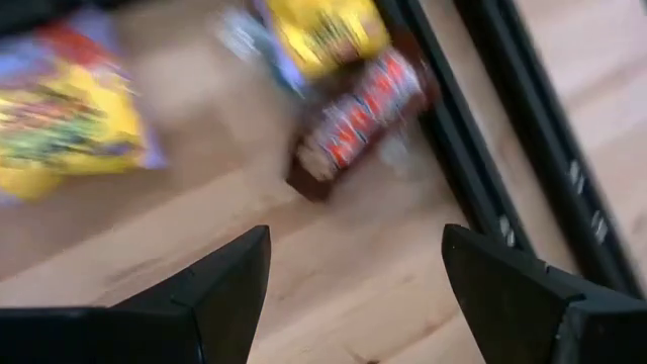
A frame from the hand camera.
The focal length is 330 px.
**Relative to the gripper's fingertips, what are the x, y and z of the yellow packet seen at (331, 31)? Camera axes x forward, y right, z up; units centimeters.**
(4.6, -1.0, 9.0)

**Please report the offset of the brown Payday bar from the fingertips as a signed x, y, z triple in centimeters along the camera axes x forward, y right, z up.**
(4.7, 1.8, 6.0)

